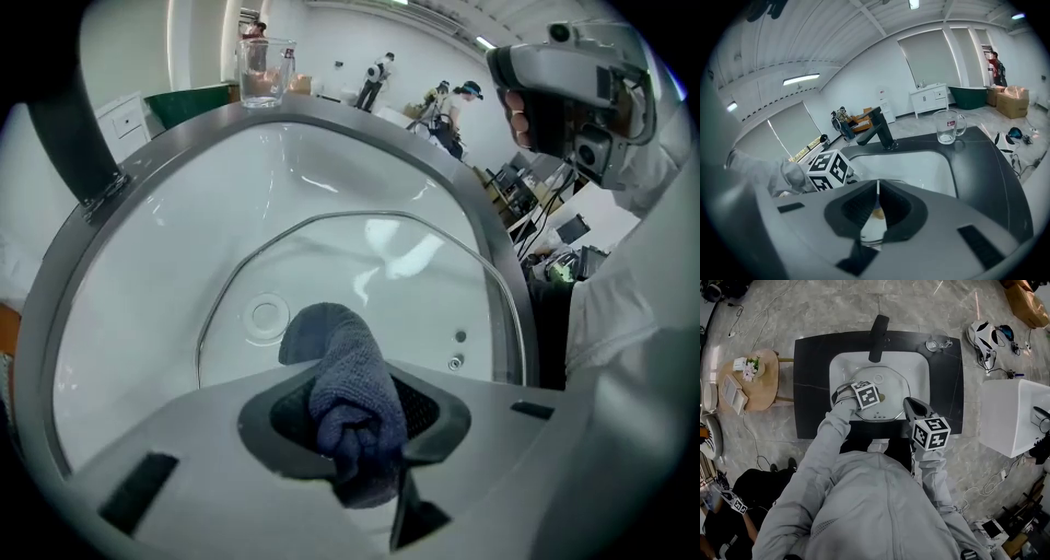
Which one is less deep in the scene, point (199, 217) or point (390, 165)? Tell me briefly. Point (199, 217), I think.
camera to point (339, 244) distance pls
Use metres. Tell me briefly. Approximately 0.238 m.
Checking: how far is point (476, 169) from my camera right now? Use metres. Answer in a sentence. Its depth is about 3.152 m.
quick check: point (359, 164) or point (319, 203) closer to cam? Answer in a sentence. Point (359, 164) is nearer the lens.
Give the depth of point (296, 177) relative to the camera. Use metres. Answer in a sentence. The camera is 0.218 m from point (296, 177).
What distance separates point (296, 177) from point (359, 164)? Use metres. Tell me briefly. Around 0.094 m, point to point.
